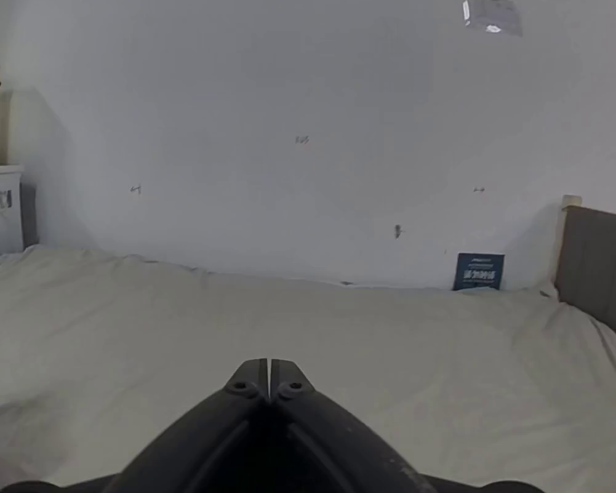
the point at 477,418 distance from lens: 48.3 cm.
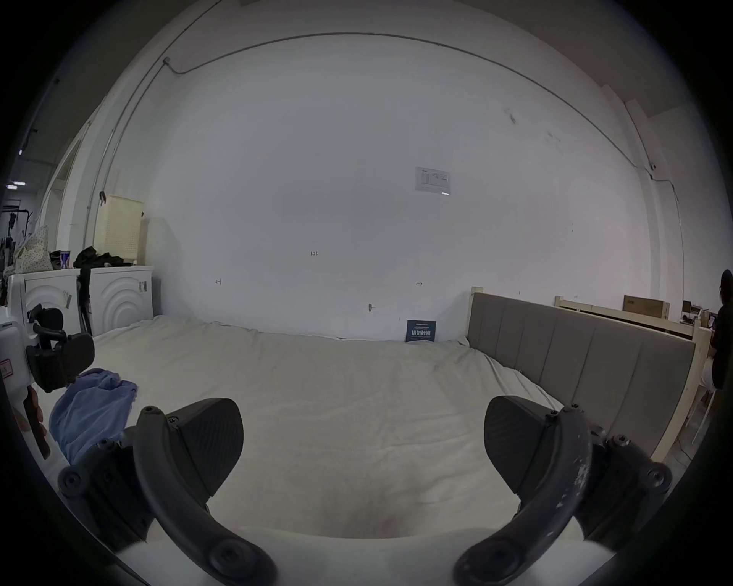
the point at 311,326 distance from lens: 122.6 cm.
